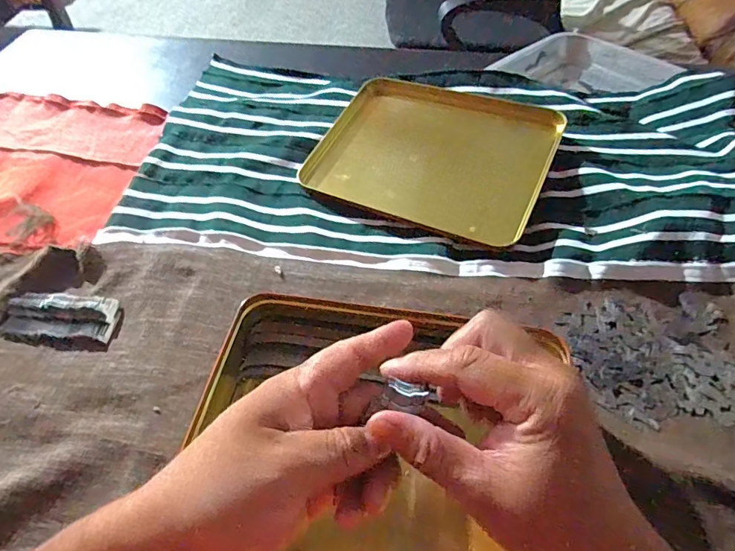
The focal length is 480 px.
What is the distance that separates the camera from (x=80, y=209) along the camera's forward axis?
0.50 meters

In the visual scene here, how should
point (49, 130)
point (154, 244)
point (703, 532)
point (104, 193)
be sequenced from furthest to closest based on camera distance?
1. point (49, 130)
2. point (104, 193)
3. point (154, 244)
4. point (703, 532)

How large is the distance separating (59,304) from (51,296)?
16mm

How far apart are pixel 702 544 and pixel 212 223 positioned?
47.2 cm

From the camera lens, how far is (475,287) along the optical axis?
0.44 m

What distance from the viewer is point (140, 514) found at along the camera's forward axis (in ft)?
0.67

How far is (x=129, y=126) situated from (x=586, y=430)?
0.61 metres

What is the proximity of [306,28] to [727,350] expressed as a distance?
231.9cm

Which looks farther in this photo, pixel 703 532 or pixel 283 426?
pixel 703 532

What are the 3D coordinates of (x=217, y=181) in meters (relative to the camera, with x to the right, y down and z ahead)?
(-0.165, -0.104, 0.521)

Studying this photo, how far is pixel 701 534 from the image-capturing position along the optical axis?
0.32m

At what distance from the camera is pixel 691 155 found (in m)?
0.51

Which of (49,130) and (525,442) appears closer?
(525,442)

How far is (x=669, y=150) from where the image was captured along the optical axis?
1.690ft

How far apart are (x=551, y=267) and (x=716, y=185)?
19.0cm

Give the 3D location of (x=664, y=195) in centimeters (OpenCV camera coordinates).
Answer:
(28.4, -7.7, 46.2)

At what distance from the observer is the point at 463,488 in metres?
0.22

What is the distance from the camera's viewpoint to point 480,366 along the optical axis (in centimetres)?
22.0

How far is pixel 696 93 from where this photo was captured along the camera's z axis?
58.4 cm

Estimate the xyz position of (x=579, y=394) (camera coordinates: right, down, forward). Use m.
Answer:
(0.165, 0.093, 0.376)

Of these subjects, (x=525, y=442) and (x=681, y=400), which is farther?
(x=681, y=400)

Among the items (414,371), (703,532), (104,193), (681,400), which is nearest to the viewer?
(414,371)

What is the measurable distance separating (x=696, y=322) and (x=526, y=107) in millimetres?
296
